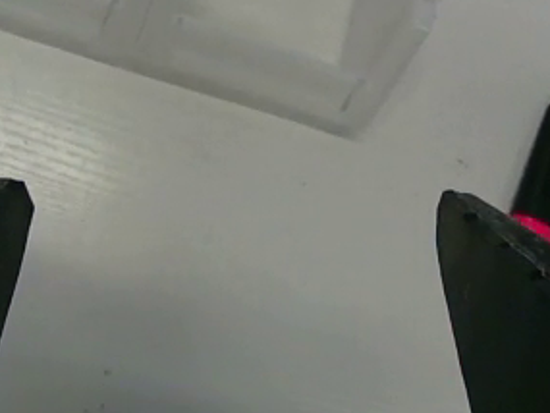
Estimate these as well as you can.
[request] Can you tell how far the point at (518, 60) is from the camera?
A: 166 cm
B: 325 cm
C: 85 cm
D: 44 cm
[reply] D
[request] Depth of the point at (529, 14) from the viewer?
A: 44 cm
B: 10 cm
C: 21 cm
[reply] A
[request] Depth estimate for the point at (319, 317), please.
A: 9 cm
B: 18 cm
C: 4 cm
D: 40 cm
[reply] D
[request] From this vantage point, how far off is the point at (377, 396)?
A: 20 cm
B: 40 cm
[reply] B
